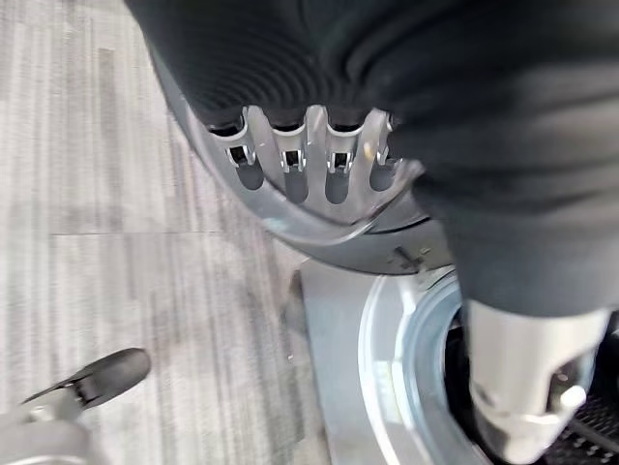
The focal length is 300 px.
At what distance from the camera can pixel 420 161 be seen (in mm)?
65

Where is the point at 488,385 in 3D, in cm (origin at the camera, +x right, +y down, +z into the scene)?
(4.1, 3.2, 7.3)

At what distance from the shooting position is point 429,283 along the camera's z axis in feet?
1.29

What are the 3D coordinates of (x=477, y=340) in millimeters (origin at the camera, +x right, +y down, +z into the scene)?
(37, 21, 71)

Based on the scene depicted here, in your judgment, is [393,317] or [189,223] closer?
[393,317]

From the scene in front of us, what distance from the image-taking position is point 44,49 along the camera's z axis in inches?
22.08

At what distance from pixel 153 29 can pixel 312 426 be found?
674 mm

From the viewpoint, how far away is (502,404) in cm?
7.3

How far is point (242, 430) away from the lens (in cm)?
55.4

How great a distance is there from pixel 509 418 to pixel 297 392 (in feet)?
1.95

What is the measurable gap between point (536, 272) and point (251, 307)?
0.59 meters

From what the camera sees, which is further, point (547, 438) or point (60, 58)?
point (60, 58)

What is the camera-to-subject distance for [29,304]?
18.83 inches

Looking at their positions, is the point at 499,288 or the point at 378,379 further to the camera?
the point at 378,379

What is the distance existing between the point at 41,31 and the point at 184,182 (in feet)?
1.24

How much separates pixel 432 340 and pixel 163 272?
1.557 ft

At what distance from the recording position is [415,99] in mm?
58

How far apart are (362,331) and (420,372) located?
103 mm

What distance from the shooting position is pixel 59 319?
49.0cm

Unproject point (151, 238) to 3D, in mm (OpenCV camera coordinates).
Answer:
(-308, -22, 570)

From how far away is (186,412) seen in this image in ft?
1.73

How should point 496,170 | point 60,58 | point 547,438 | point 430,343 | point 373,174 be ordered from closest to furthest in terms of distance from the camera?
1. point 496,170
2. point 547,438
3. point 373,174
4. point 430,343
5. point 60,58

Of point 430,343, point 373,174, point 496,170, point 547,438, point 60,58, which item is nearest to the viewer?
point 496,170
